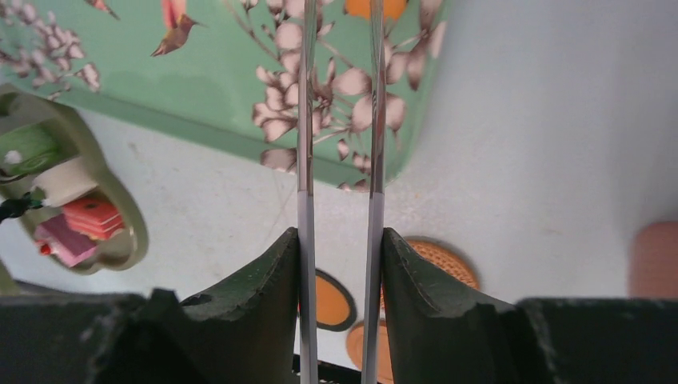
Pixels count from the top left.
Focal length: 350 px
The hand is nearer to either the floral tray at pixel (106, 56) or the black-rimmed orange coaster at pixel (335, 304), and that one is the black-rimmed orange coaster.
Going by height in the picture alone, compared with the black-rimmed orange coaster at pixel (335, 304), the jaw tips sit higher.
